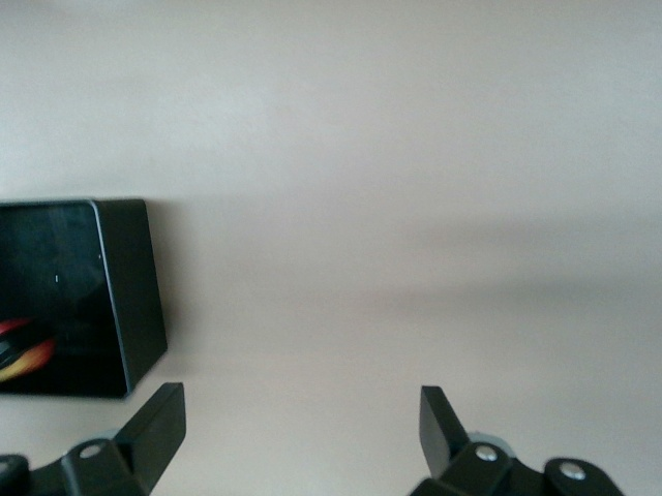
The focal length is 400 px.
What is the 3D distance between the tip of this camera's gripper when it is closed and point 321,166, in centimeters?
35.4

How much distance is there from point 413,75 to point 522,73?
0.12 metres

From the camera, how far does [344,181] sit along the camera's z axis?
1.575ft

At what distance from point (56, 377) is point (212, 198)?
30.4cm

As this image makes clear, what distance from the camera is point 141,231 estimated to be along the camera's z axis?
1.640 ft

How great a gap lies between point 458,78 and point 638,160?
216 mm

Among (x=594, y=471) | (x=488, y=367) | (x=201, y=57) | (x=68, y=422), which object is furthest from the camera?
(x=68, y=422)

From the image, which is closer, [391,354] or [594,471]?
[594,471]

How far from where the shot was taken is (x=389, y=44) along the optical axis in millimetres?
440

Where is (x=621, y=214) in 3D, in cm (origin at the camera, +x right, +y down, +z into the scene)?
(32.5, -4.0, 44.8)

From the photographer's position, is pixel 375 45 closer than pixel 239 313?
Yes

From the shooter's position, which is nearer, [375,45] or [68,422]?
[375,45]

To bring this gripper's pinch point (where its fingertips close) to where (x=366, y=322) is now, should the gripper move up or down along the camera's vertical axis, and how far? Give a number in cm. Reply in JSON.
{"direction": "down", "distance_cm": 3.5}

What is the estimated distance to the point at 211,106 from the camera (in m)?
0.48

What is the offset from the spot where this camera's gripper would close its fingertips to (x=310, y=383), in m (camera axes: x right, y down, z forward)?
(-0.020, 0.125, 0.385)

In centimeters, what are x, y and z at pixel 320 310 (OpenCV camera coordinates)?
(-1.8, 7.9, 52.2)

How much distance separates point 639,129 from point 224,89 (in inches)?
18.31

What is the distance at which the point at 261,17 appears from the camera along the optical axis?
0.45 m

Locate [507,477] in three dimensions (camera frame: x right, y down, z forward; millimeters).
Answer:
(43, 56, 97)

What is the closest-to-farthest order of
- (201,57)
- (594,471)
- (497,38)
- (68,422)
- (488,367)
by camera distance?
(594,471) < (497,38) < (201,57) < (488,367) < (68,422)

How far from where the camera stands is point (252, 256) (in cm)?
51.7

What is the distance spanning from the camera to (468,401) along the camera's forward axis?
523mm

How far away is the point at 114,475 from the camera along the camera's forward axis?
9.6 centimetres

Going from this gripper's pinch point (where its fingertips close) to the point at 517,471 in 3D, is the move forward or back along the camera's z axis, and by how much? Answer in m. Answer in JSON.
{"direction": "back", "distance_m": 0.062}

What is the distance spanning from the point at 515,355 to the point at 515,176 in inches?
8.82

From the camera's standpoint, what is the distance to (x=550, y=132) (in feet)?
1.44

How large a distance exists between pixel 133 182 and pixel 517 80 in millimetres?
476
